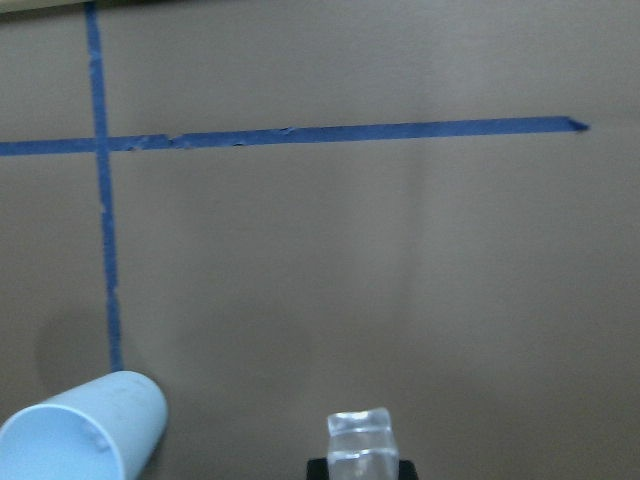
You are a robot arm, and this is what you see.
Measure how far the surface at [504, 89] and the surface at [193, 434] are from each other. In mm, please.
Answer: 315 millimeters
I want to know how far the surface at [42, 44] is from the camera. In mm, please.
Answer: 322 millimeters
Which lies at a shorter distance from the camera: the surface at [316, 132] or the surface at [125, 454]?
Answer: the surface at [125, 454]
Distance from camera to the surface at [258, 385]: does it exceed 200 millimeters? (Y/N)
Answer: Y
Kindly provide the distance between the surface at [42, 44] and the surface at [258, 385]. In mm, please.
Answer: 282 millimeters
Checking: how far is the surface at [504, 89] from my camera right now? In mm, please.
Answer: 291 millimeters
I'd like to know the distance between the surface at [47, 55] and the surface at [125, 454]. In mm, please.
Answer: 270 millimeters
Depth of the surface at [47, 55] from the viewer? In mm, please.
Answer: 322 millimeters
